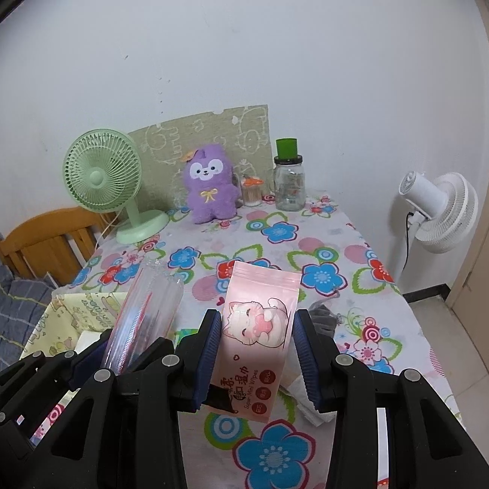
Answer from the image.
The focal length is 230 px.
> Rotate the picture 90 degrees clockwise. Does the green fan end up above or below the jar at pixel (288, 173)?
above
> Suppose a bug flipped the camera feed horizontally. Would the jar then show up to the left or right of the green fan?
left
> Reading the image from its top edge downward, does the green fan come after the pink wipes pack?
no
